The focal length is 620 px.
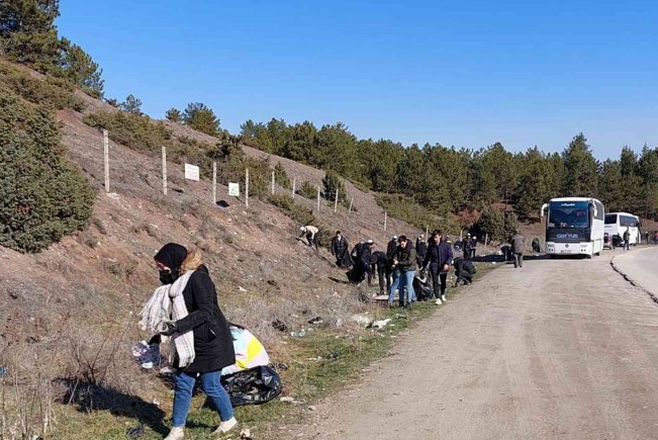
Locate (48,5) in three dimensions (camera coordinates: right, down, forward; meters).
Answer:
(-17.35, -13.24, 38.94)

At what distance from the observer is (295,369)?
793cm

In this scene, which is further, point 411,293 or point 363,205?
point 363,205

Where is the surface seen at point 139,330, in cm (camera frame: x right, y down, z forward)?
(-273, 159, 897)

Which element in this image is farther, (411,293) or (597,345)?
(411,293)

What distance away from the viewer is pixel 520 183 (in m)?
76.7

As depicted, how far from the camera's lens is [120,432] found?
5.51m

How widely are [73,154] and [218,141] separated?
2866cm

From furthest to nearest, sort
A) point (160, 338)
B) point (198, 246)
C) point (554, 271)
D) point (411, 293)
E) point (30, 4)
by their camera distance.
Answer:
point (30, 4), point (554, 271), point (198, 246), point (411, 293), point (160, 338)

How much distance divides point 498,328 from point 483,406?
4670 mm

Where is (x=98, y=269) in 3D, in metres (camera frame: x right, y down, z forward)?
(-4.74, 1.02, 12.84)

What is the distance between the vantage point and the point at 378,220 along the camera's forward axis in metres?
47.0

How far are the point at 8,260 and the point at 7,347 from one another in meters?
5.01

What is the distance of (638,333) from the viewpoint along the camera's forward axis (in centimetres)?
971

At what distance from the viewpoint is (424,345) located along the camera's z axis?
9.37m

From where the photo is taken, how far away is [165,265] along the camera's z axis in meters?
5.08

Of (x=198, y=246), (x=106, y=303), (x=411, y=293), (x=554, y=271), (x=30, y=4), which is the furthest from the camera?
(x=30, y=4)

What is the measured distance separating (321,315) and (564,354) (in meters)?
4.61

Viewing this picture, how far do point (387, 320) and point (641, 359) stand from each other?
487cm

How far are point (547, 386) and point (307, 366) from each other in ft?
10.1

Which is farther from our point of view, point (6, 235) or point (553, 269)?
point (553, 269)

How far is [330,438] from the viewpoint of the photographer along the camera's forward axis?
17.6 ft

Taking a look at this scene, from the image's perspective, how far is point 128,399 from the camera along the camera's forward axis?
21.0 ft
